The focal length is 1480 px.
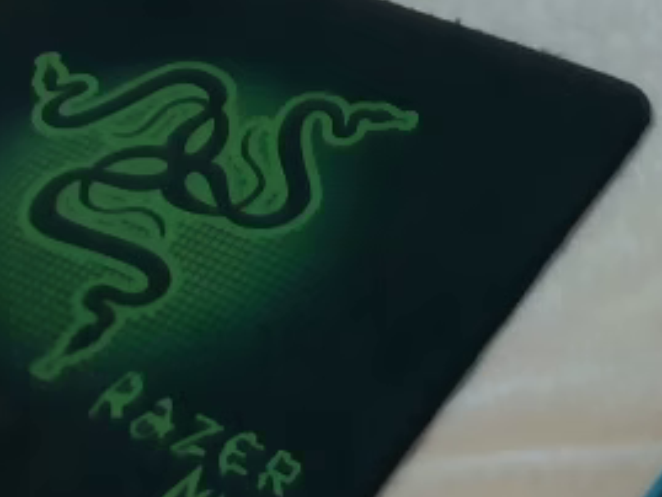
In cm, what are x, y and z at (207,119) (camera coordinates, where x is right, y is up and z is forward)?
(-4.4, 4.7, 54.5)

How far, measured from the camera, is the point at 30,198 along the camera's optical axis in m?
0.53

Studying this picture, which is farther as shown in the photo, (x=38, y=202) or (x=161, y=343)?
(x=38, y=202)

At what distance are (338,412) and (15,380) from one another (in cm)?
10.5

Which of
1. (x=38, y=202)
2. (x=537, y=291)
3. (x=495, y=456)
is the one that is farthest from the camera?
(x=38, y=202)

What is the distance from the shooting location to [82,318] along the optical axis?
49.2 cm

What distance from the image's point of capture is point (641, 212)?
1.584 feet

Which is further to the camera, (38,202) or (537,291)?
(38,202)

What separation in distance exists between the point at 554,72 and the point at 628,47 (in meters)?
0.03

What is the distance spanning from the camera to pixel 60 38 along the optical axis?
0.59 m

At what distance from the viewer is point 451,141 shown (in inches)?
20.33

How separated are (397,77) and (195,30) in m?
0.09

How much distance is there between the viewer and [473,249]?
0.48 meters

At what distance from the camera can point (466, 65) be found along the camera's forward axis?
54.2cm

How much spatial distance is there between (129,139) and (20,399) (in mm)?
114

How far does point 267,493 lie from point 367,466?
0.099ft

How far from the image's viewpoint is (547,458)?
42.7 cm

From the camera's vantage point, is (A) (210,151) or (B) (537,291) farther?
(A) (210,151)

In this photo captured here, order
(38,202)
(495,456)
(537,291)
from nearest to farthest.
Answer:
(495,456), (537,291), (38,202)

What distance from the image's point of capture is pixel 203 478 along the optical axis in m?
0.44

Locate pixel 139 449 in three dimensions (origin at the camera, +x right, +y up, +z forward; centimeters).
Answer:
(-5.7, -6.0, 45.4)

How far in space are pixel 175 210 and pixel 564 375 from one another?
152 millimetres

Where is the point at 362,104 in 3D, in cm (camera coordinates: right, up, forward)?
(1.1, 5.2, 53.7)
